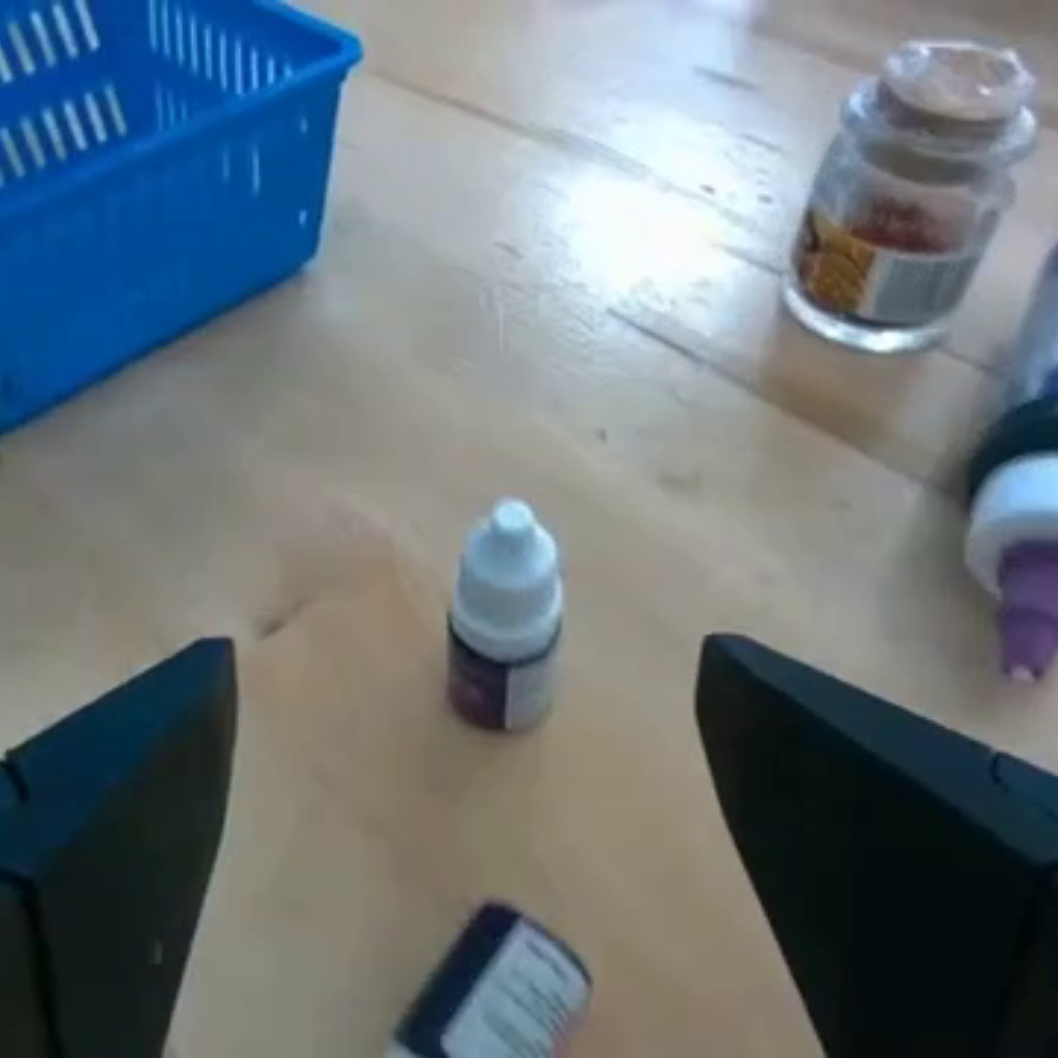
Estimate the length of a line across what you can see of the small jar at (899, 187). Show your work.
Actual size ≈ 3.9 cm
Endpoints: (825, 158), (997, 226)
Size in pixels = √((997 - 825)² + (226 - 158)²) = 185 px
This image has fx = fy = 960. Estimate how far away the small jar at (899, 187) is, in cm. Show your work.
Depth = focal length × actual size / size in pixels = 960 × 3.9 / 185 = 20.2 cm
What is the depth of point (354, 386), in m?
0.229
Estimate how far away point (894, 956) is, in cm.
7.3
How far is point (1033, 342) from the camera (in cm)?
19.1
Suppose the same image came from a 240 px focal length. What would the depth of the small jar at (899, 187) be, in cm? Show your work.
Depth = focal length × actual size / size in pixels = 240 × 3.9 / 185 = 5.1 cm
